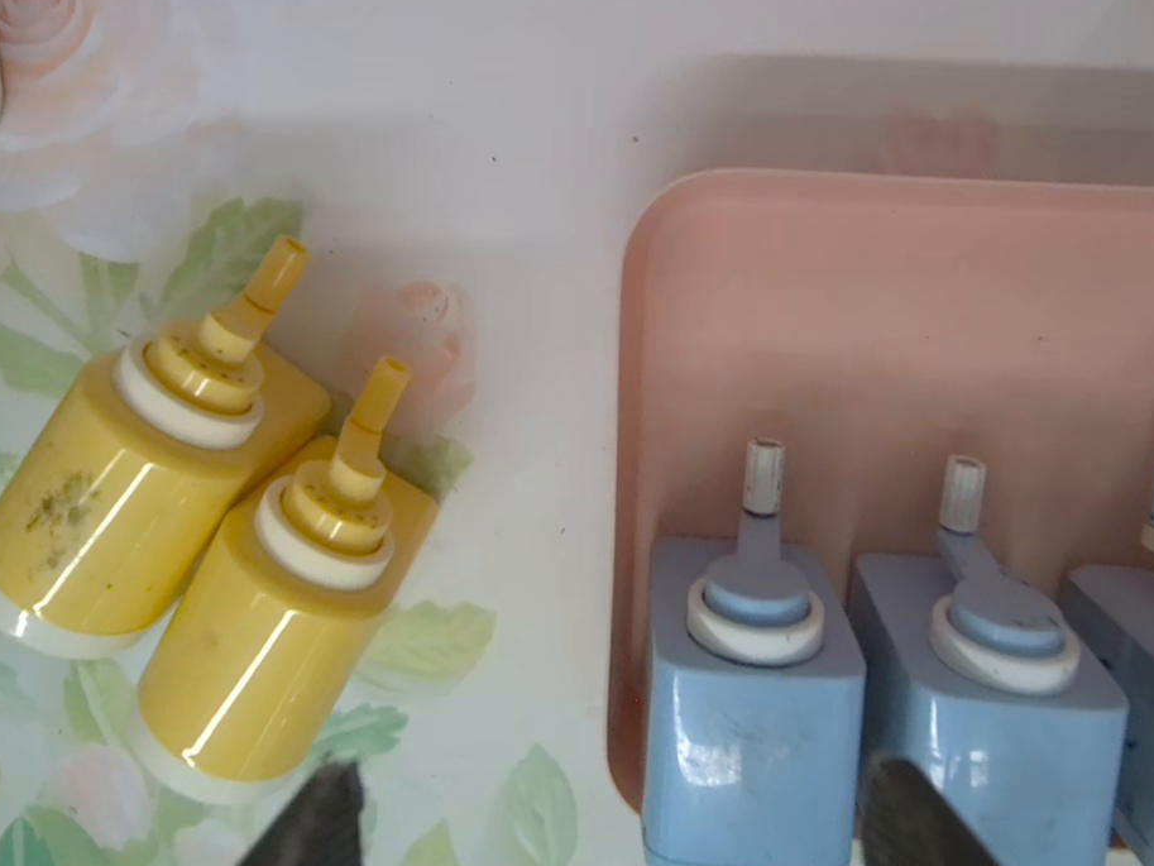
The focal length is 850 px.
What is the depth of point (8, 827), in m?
0.307
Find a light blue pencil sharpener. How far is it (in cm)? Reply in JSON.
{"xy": [757, 661], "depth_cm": 20.8}
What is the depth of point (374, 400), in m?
0.255
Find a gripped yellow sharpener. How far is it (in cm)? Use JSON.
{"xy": [194, 408], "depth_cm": 20.3}
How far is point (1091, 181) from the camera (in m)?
0.262
